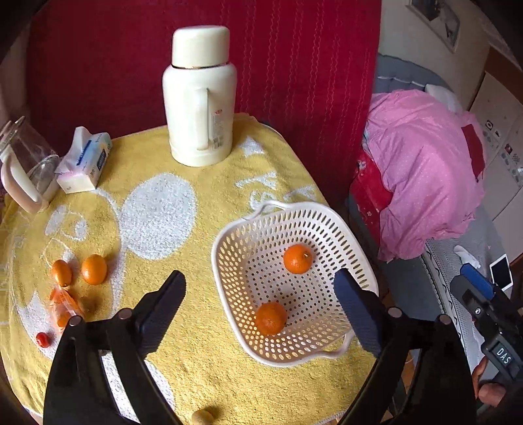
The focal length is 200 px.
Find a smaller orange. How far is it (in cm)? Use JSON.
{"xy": [297, 258], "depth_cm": 24.5}
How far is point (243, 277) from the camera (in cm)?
25.2
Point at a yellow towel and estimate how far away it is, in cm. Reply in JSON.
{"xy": [203, 369], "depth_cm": 17.9}
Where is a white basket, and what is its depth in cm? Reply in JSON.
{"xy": [229, 235], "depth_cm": 21.7}
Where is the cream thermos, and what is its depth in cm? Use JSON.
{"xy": [200, 98], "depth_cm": 22.1}
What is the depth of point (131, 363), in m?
0.043
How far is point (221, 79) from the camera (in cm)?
23.7
